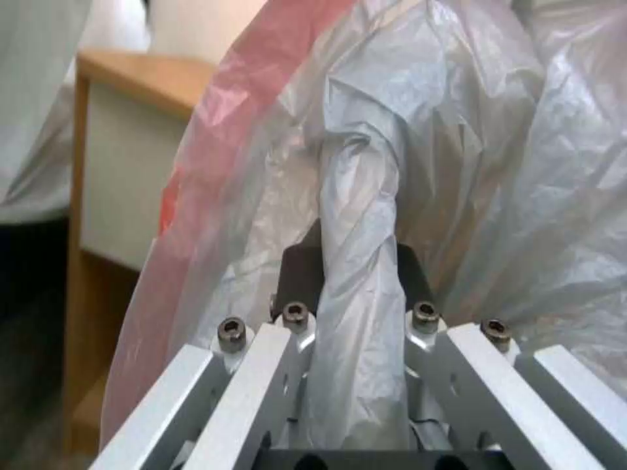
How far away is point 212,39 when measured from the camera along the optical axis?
0.60 meters

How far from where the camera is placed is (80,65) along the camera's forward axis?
30.2 cm

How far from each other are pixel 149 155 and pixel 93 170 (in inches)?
2.52

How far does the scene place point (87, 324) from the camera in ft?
1.36

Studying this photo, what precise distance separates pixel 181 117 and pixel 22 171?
19.3 cm

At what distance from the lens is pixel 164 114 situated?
31.5cm

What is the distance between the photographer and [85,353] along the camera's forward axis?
427 millimetres

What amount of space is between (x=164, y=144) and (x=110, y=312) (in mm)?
246

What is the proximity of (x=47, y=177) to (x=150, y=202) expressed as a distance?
148 millimetres

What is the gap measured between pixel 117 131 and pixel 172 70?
0.15m

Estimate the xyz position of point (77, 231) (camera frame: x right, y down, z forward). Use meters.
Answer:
(-0.267, -0.002, 0.359)

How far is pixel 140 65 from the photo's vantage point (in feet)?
1.22

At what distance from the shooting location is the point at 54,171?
386mm

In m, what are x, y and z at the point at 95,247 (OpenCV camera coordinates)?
(-0.249, 0.011, 0.361)

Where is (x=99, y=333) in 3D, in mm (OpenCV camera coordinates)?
(-301, 105, 446)

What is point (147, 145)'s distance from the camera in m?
0.33

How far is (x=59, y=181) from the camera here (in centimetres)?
39.3
